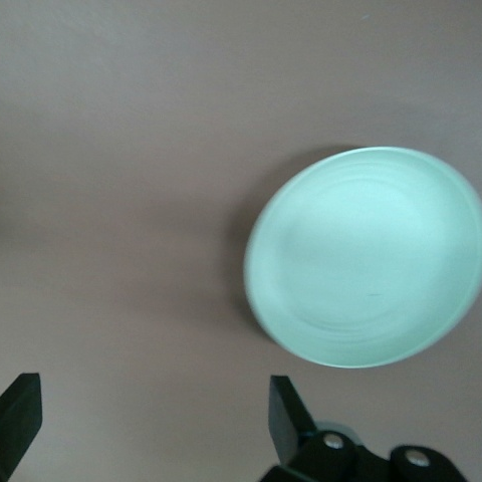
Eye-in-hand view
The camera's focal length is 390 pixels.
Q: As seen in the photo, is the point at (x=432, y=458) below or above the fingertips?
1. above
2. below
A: 2
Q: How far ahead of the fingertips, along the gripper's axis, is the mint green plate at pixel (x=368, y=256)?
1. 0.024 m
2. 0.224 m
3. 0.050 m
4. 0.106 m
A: 2
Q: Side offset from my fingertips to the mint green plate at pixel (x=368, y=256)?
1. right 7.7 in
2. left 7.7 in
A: 1
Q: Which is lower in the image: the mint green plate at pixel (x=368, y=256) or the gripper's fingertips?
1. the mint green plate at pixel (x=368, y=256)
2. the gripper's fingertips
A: 2
